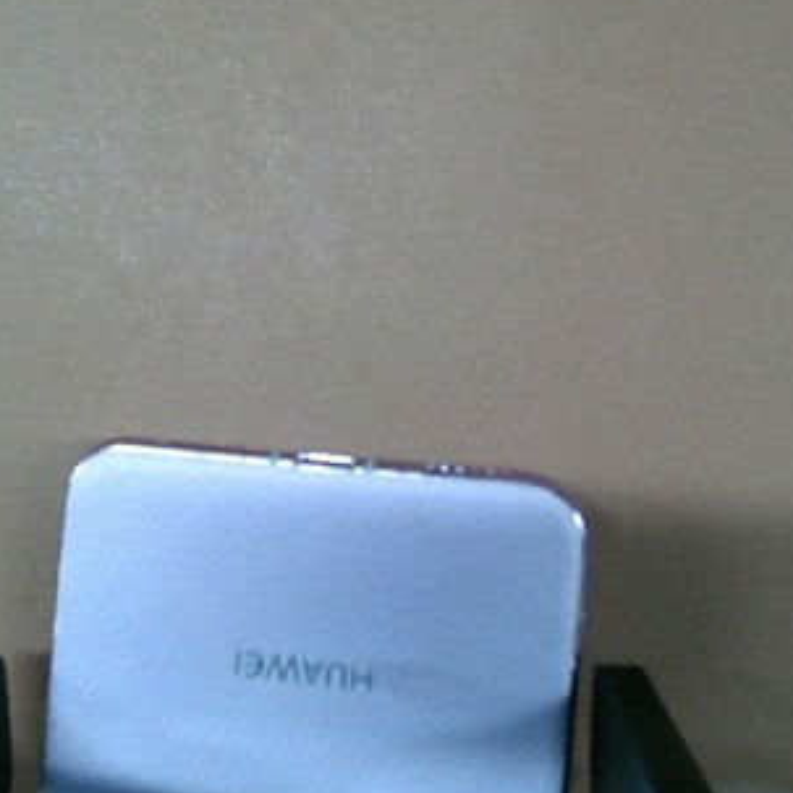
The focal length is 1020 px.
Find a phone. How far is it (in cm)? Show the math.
Position in the image: (310, 705)
Endpoints: (51, 689), (570, 733)
Span in pixels = sqrt((570 - 51)**2 + (733 - 689)**2) = 521 px
Real span ~ 7.2 cm
Distance from the camera = focal length * real span / span in pixels = 1020 * 7.2 / 521 = 14.1 cm
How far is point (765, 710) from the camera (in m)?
0.154
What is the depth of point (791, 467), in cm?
15.6
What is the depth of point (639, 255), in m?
0.159
